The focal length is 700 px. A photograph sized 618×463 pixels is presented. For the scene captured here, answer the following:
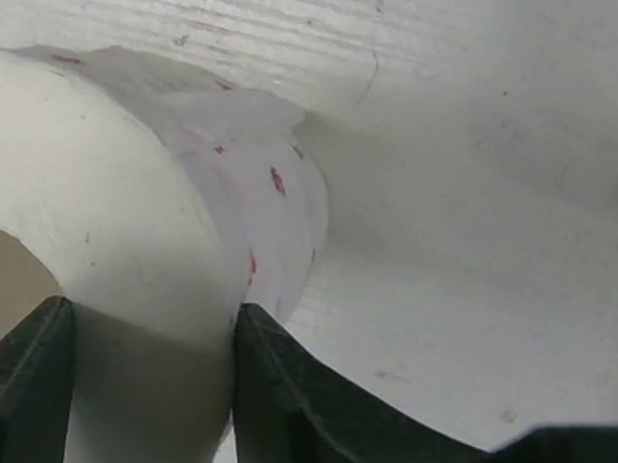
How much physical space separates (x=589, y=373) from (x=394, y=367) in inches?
2.50

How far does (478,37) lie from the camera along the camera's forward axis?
239 millimetres

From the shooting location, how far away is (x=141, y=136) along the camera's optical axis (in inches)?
4.91

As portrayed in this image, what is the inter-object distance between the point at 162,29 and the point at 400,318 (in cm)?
13.1

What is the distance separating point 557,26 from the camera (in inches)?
9.35

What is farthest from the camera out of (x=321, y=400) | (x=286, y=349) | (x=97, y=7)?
(x=97, y=7)

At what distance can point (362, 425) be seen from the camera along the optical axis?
0.085m

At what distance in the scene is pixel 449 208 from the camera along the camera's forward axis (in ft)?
0.819

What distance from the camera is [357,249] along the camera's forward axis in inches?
9.97

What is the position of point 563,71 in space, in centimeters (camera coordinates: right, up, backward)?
(7.8, 5.1, -24.0)

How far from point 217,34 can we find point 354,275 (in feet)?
0.316

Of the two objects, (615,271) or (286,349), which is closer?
(286,349)

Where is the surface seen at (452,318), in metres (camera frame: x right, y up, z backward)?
(0.048, -0.030, -0.257)

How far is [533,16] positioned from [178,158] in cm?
15.4

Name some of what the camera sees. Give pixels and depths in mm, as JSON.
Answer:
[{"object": "white dotted roll", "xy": [4, 163], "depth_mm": 129}]

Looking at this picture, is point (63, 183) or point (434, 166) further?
point (434, 166)

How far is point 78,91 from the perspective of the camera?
12.5 cm

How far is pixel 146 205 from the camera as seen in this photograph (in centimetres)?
12.7
